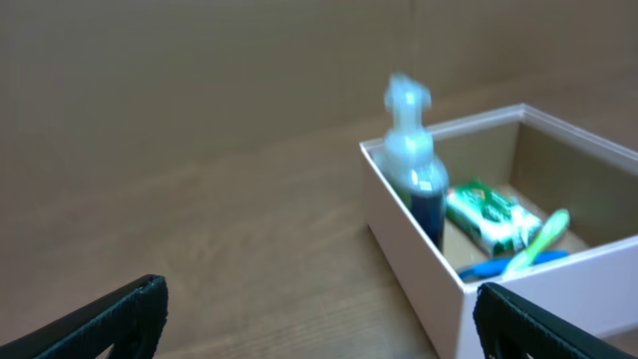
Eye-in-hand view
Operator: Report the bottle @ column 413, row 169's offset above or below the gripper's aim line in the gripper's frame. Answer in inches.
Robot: The gripper should go 1.4 in down.
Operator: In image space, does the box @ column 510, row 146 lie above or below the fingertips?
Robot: The box @ column 510, row 146 appears above the fingertips in the frame.
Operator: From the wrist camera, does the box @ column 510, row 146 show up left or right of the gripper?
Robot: right
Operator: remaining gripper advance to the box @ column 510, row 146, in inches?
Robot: Looks like 10.6 in.
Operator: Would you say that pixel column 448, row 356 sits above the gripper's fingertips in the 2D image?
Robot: No.
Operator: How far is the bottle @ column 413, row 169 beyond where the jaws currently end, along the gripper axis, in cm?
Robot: Close to 17.1 cm.
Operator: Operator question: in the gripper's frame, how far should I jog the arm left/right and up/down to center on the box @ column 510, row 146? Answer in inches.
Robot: Shift 8.4 in right and 2.0 in down.
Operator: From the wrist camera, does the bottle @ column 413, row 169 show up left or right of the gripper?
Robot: Pretty sure it's right.
